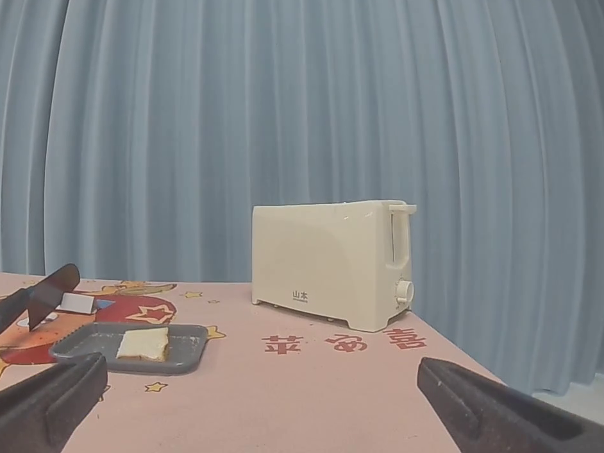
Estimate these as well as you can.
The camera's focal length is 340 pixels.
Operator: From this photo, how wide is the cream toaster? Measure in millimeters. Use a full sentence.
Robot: From the image, the width of the cream toaster is estimated at 149 mm.
